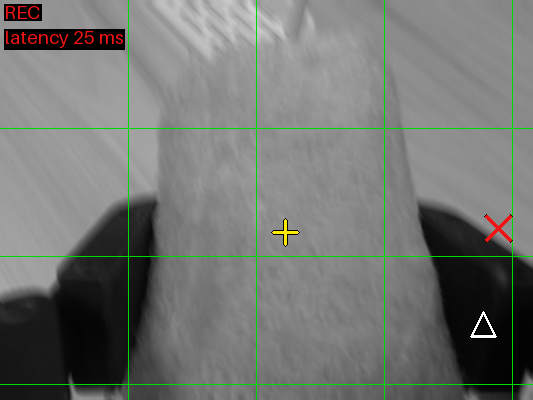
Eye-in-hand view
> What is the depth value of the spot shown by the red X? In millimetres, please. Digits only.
214
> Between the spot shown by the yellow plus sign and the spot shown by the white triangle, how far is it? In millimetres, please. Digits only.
37
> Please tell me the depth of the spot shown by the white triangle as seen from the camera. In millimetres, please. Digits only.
71
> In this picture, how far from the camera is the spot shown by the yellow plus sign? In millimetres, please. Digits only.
73
